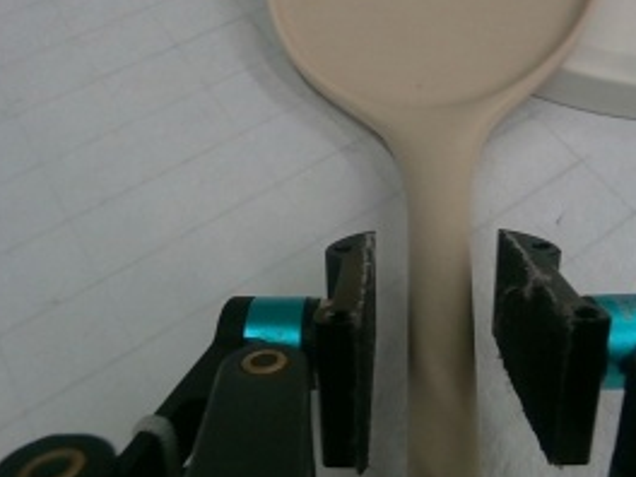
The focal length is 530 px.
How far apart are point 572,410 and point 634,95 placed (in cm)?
10.5

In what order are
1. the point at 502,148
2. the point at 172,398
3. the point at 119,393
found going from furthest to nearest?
the point at 502,148 > the point at 119,393 > the point at 172,398

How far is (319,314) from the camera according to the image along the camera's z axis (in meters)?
0.07

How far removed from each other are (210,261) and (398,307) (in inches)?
1.87

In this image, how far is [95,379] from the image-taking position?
0.12 metres

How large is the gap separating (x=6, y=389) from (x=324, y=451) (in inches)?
3.06

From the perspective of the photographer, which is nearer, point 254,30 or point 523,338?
point 523,338

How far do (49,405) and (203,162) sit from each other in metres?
0.07

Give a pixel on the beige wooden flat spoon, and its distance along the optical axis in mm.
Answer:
(439, 114), 118 mm

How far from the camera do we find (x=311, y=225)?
0.427 feet

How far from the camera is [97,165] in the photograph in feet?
0.47

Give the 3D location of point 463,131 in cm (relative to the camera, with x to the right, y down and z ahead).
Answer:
(3.2, -2.3, 11.2)

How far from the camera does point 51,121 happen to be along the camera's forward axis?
5.94 inches

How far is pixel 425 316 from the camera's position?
90 millimetres

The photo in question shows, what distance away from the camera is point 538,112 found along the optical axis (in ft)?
0.47

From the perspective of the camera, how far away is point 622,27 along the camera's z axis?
0.14 m

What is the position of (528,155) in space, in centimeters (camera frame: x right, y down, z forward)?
(5.7, -2.2, 13.5)

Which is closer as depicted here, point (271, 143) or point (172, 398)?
point (172, 398)
